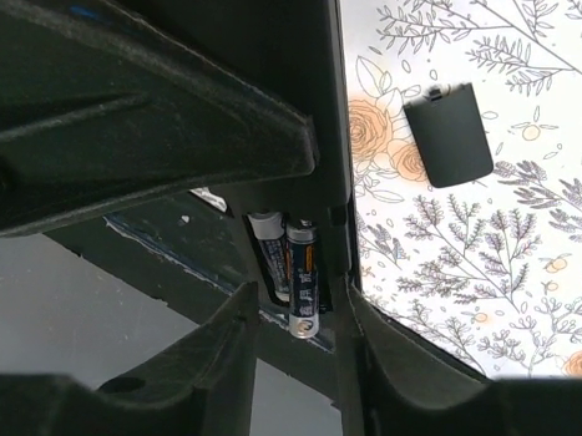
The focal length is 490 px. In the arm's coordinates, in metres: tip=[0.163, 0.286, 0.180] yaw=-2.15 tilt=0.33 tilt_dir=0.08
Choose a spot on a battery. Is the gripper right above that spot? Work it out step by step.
Battery: at (303, 312)
Where the gripper would land: (298, 290)
Error right in the picture ≈ 0.001 m
Error up in the picture ≈ -0.009 m
Picture right, in the arm's axes = (cos(yaw), sin(yaw)) = (cos(-2.15), sin(-2.15)) = (-0.547, -0.837)
Picture up, in the arm's axes = (-sin(yaw), cos(yaw)) = (0.837, -0.547)
Move = error right · picture right + error up · picture up = 0.001 · (-0.547, -0.837) + (-0.009) · (0.837, -0.547) = (-0.008, 0.004) m
Target = tip + move = (0.163, 0.286) + (-0.008, 0.004) = (0.155, 0.290) m
Length of the move = √((-0.008)² + 0.004²) = 0.009 m
Lined up (within 0.02 m)? 0.009 < 0.02, so yes
